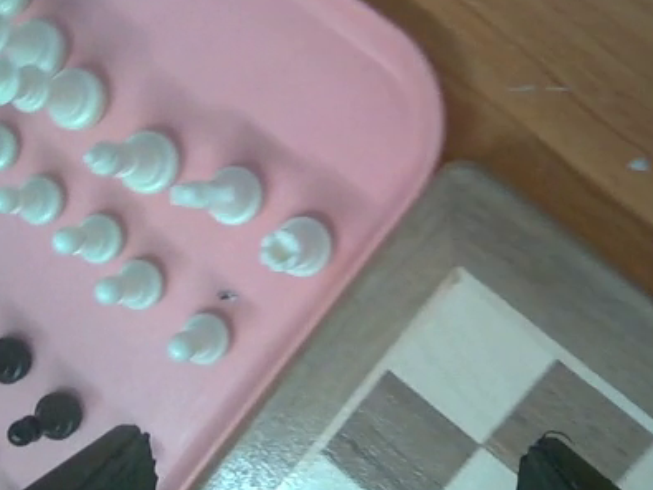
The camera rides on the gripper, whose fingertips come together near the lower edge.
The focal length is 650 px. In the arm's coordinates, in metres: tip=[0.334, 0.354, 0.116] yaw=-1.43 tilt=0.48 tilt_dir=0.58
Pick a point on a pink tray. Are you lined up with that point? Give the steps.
Pink tray: pixel (225, 45)
Going straight down, the gripper lands at: (407, 364)
Offset right in the picture ≈ -0.060 m
Offset up in the picture ≈ 0.091 m
Picture right, in the arm's axes = (cos(yaw), sin(yaw)) = (cos(-1.43), sin(-1.43)) = (0.140, -0.990)
Picture up, in the arm's axes = (-sin(yaw), cos(yaw)) = (0.990, 0.140)
Move = offset right · picture right + offset up · picture up = -0.060 · (0.140, -0.990) + 0.091 · (0.990, 0.140) = (0.082, 0.072) m
Target = tip + move = (0.334, 0.354) + (0.082, 0.072) = (0.416, 0.426) m
Distance to move = √(0.082² + 0.072²) = 0.109 m
Lined up (within 0.02 m)? 0.109 ≥ 0.02, so no
